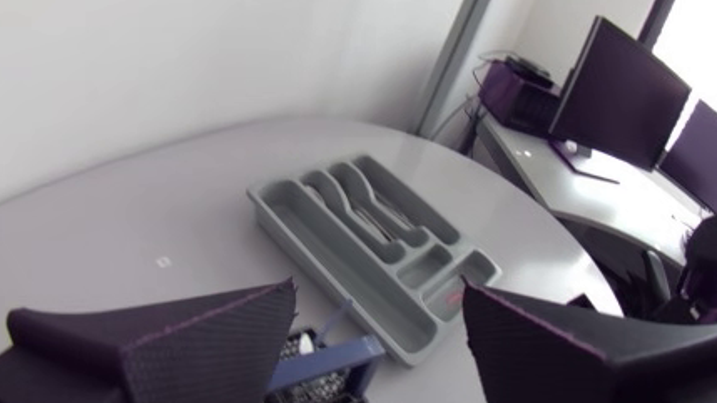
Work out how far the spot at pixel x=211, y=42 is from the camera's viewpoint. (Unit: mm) 636 millimetres
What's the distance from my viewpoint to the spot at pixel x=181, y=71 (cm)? 62.4 centimetres
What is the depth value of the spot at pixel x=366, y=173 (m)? 0.755 metres
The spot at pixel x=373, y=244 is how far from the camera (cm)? 61.7 centimetres
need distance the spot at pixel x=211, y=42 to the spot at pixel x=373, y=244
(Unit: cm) 48.0 centimetres
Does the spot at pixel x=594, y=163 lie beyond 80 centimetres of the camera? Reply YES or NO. YES
